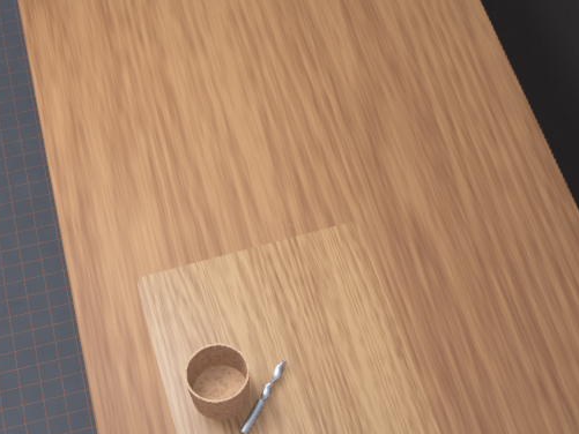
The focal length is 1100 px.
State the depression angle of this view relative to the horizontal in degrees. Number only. 56
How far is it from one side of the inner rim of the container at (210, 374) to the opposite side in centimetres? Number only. 5.7
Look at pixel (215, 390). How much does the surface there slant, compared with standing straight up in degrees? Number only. 90
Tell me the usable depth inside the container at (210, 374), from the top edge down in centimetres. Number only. 4.0
